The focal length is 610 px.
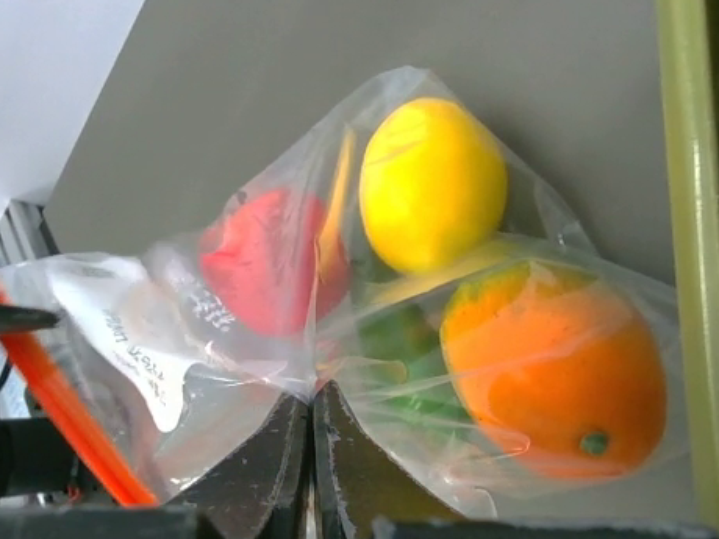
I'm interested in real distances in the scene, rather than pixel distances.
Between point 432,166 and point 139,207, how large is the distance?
12.26 inches

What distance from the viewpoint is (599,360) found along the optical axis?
0.227m

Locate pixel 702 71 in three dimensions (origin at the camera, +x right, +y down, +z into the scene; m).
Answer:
(0.054, -0.031, 0.101)

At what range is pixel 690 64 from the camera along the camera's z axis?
102 mm

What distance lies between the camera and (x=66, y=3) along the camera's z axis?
568mm

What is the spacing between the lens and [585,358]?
22.6 centimetres

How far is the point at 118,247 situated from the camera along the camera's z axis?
51.4 centimetres

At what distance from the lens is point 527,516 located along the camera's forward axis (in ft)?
0.901

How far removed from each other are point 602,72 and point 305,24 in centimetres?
20.2

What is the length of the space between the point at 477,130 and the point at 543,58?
0.050 metres

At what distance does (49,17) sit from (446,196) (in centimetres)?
48.6

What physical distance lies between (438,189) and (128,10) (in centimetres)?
47.6

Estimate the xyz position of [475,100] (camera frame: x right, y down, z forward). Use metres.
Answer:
(0.059, -0.085, 0.319)

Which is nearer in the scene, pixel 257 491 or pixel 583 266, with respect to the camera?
pixel 257 491

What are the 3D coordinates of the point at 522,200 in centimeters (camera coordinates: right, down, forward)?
(7.7, -3.2, 29.5)

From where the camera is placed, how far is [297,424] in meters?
0.109

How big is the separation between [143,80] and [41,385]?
37.4 centimetres

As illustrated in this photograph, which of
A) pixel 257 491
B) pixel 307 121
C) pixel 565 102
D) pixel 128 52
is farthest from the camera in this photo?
pixel 128 52

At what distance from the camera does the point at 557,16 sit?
11.74 inches

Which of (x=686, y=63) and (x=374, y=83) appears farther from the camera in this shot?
(x=374, y=83)

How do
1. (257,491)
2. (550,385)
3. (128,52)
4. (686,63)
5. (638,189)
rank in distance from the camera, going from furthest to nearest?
1. (128,52)
2. (638,189)
3. (550,385)
4. (686,63)
5. (257,491)

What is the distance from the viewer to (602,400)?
22.5 cm
